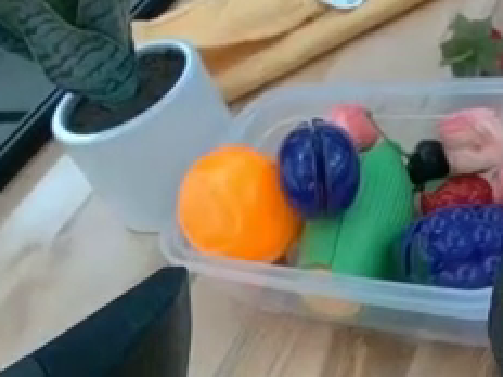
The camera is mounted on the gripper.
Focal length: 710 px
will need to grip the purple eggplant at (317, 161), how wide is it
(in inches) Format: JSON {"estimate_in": 1.2}
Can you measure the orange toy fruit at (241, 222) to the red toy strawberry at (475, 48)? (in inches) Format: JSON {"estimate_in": 7.1}
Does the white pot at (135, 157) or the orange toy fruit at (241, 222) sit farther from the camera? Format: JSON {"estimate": "white pot"}
